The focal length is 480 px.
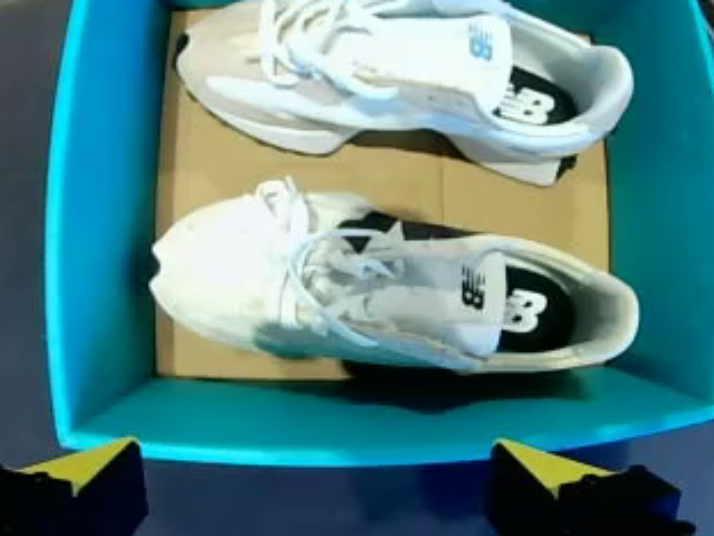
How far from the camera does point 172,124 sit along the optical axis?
0.326m

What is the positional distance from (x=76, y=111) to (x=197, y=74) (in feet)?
0.303

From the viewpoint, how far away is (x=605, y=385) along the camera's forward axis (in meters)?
0.299

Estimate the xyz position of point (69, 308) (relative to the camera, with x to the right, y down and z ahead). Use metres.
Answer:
(-0.137, 0.019, 0.200)

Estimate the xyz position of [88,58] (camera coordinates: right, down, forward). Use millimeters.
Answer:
(-135, -109, 202)

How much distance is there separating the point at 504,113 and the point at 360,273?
0.159m

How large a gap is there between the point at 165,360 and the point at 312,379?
0.357 ft

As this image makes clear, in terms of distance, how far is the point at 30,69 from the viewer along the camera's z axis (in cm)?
32.0

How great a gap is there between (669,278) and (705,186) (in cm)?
7.0

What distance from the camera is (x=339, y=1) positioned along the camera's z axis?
240 millimetres

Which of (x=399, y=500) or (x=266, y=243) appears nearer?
(x=266, y=243)

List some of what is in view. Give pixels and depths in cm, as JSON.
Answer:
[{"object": "shoebox", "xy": [85, 168], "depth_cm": 21.4}]

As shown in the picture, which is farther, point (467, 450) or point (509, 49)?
point (509, 49)

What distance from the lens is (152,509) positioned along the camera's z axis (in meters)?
0.330

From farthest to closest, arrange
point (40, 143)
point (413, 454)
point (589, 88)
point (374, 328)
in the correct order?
point (40, 143)
point (589, 88)
point (374, 328)
point (413, 454)

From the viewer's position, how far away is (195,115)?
32.7cm

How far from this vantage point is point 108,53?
22.6 cm

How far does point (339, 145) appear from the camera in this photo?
325mm
